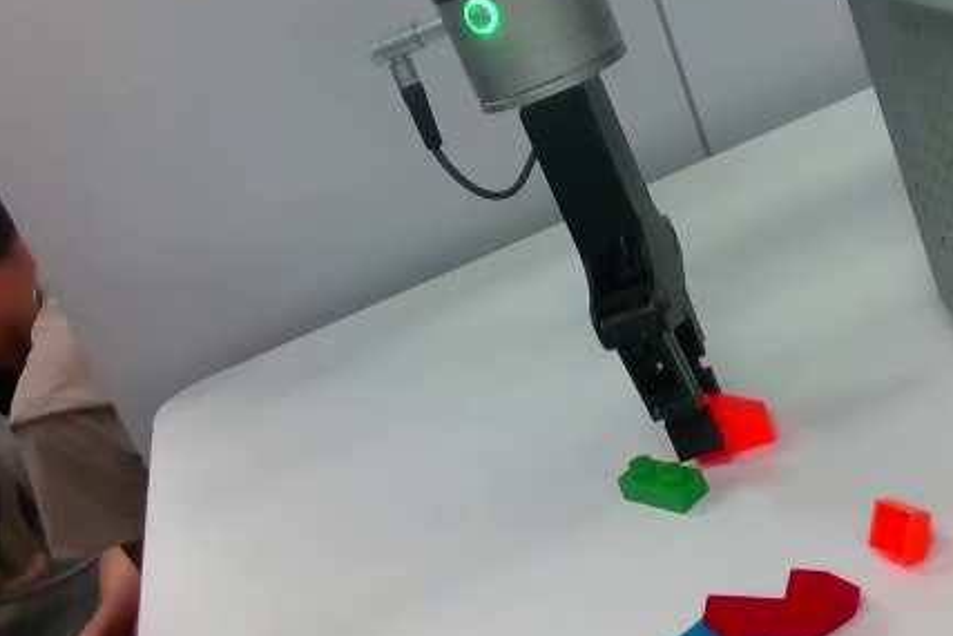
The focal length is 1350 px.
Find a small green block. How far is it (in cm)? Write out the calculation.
Pixel: (659, 485)
Edge pixels: (624, 475), (704, 495)
Size in pixels = sqrt((704 - 624)^2 + (495 - 475)^2) = 82 px
Actual size: about 3.3 cm
Depth = focal length * actual size / size in pixels = 1350 * 3.3 / 82 = 54.3 cm
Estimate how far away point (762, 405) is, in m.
0.525
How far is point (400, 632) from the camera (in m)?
0.497
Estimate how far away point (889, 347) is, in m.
0.561
